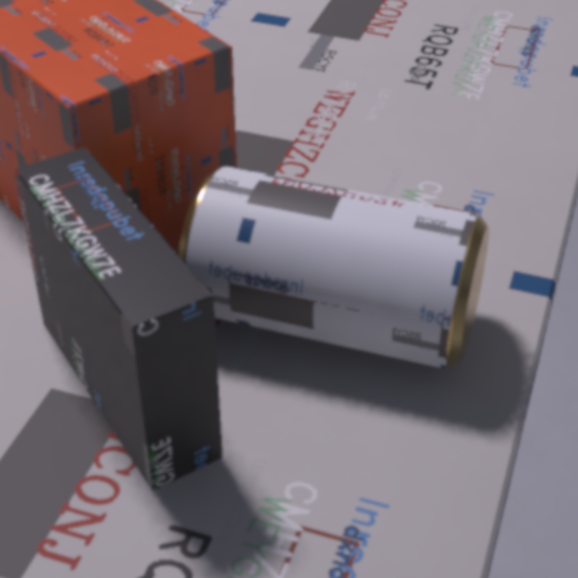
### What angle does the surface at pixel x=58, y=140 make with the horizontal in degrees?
90°

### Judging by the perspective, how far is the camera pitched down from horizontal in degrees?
41°

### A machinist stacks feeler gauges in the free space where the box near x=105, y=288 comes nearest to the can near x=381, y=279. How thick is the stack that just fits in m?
0.018 meters

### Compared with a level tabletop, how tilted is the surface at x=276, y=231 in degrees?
34°

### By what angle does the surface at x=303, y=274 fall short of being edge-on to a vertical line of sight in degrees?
30°

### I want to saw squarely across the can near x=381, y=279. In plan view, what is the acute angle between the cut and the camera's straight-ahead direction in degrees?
18°

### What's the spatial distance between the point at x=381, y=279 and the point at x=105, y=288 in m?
0.113 meters

